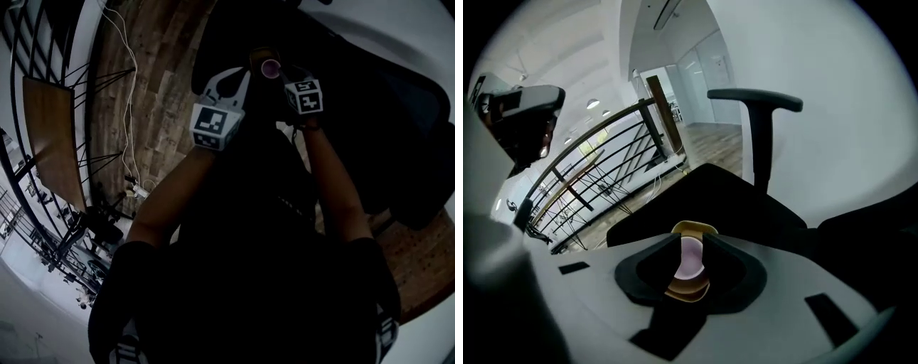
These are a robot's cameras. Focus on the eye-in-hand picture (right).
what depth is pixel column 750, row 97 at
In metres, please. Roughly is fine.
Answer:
0.2m
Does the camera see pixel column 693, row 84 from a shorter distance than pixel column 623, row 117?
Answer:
No
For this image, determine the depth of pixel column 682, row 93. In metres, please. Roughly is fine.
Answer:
3.3m
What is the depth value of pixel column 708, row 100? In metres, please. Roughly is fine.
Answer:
2.7m
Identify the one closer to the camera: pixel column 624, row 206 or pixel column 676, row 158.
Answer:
Pixel column 624, row 206
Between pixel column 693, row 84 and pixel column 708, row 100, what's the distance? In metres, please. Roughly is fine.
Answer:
0.8m
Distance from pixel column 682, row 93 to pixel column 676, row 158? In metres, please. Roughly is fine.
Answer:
3.3m
